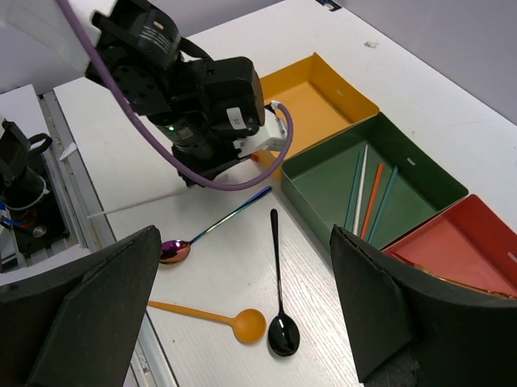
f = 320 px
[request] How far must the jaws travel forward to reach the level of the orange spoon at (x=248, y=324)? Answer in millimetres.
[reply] 47
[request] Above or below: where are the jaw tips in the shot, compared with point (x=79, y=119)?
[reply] Below.
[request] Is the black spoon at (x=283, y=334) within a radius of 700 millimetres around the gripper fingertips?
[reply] Yep.
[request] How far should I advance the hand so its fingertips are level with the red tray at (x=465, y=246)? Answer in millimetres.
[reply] 154
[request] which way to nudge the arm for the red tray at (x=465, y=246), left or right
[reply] right
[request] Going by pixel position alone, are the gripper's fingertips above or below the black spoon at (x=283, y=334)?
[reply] Above.
